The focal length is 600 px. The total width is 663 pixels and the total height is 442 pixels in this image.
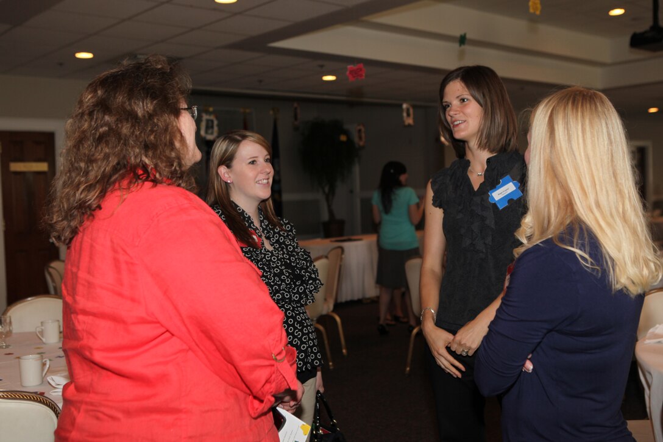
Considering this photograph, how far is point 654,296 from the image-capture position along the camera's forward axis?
2.86 meters

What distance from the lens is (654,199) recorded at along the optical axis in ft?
52.1

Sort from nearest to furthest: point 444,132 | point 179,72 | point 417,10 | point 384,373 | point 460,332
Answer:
point 179,72 < point 460,332 < point 444,132 < point 384,373 < point 417,10

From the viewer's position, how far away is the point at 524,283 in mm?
1209

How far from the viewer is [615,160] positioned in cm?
125

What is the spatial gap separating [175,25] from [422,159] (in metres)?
7.62

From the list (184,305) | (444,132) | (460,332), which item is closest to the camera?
(184,305)

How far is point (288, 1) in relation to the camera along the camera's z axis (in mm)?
5016

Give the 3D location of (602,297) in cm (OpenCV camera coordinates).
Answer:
(53, 15, 119)

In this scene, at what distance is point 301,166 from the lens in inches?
418

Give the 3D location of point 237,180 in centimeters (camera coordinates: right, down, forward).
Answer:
(-34, -15, 222)

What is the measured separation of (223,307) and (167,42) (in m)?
5.72

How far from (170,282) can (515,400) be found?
31.8 inches

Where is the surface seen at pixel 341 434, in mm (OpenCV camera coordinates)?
(31, 651, 1840)

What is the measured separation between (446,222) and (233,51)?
5296 mm

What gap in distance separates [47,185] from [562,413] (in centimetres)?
776

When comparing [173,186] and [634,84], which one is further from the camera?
[634,84]

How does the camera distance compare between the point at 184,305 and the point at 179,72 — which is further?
the point at 179,72

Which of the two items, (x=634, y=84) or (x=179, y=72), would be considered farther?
(x=634, y=84)

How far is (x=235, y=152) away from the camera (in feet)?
7.42

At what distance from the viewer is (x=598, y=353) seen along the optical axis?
1.22 m

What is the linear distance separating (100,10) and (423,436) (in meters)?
4.17

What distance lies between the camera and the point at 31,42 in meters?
5.98
